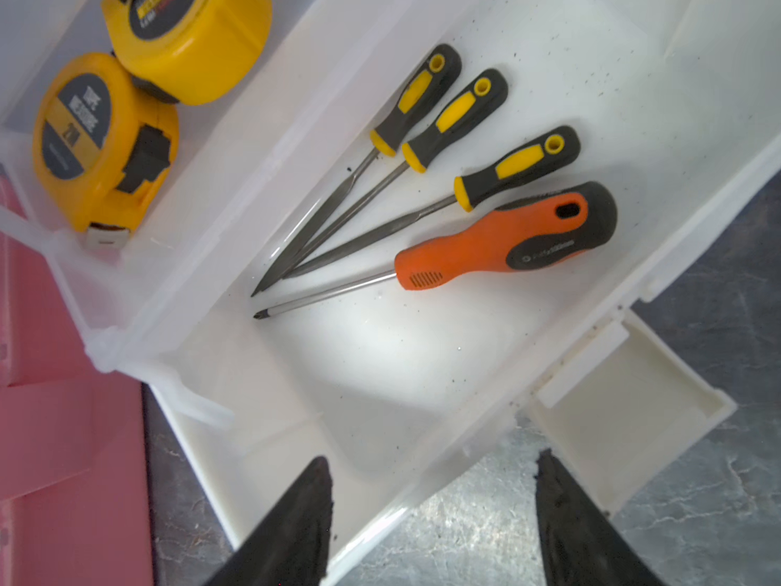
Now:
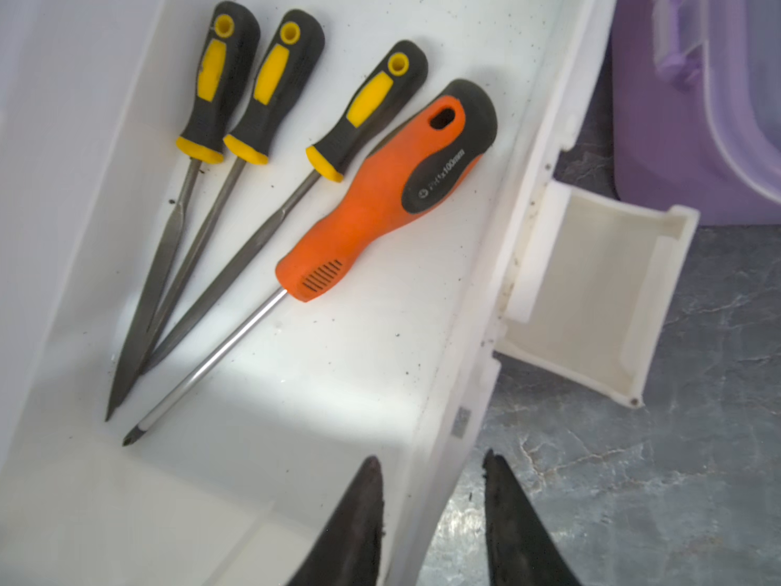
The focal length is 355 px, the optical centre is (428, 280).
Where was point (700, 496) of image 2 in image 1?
out of view
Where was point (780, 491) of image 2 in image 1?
out of view
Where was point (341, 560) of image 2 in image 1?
on the gripper
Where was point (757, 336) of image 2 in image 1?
out of view
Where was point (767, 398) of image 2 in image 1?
out of view
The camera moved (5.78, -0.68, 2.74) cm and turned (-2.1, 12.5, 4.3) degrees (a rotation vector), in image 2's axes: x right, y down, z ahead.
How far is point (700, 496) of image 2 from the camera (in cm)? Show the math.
In image 1: out of view, so can't triangulate
Depth by eye ≈ 14.7 cm
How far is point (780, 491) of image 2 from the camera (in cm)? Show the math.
In image 1: out of view, so can't triangulate
Depth by eye ≈ 14.6 cm
